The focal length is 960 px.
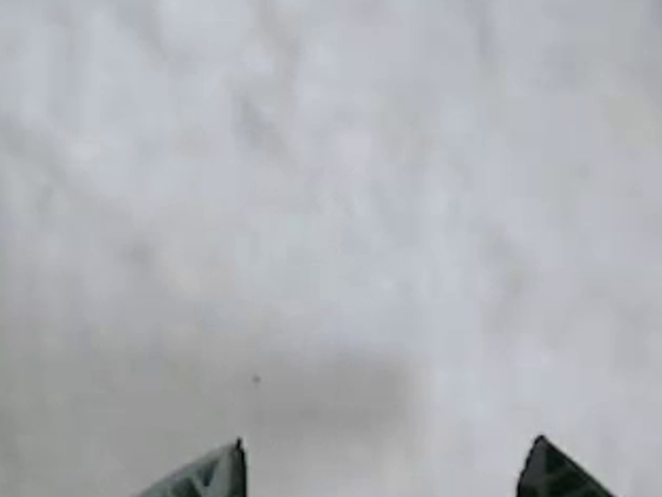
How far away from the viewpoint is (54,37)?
0.449 ft

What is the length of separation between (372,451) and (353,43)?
5.7 centimetres

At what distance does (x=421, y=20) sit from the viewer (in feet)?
0.436

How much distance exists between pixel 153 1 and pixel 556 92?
0.057 meters

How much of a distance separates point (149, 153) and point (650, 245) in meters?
0.070

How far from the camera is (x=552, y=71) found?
13.2 cm

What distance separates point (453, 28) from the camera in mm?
132

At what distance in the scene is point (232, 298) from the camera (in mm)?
138

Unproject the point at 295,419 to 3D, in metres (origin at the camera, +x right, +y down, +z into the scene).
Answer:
(-0.005, 0.025, 0.138)

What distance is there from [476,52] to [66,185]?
0.061 meters

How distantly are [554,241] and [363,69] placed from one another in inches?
1.38

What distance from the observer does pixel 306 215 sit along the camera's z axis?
13.6 centimetres

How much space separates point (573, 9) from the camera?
0.430 ft

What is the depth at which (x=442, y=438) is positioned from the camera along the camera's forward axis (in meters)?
0.137

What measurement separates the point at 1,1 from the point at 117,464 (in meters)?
0.069

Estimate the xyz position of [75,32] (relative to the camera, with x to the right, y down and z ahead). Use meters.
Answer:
(-0.036, -0.030, 0.137)

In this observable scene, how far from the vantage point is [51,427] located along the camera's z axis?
14.1 centimetres

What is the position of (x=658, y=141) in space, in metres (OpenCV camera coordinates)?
(0.043, -0.014, 0.132)
